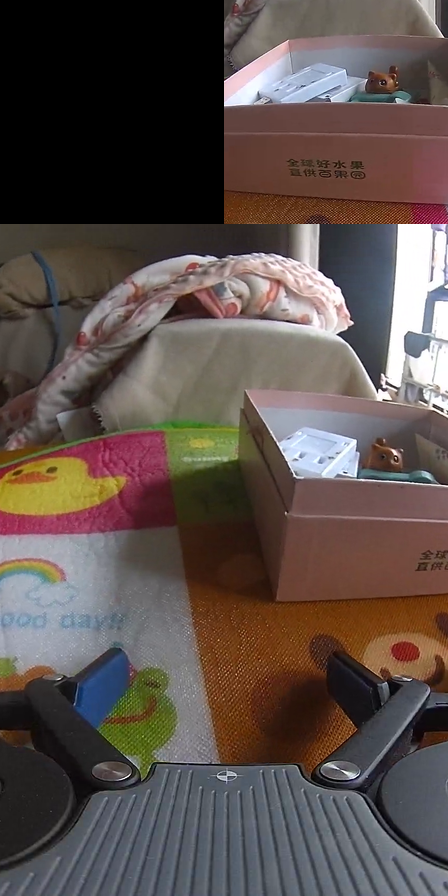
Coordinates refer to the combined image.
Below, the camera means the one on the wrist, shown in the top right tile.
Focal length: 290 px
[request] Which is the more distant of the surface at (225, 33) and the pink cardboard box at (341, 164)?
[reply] surface at (225, 33)
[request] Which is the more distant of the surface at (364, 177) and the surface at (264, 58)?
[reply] surface at (264, 58)
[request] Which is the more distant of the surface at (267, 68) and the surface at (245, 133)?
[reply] surface at (267, 68)
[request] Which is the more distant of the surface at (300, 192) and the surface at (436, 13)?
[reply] surface at (436, 13)
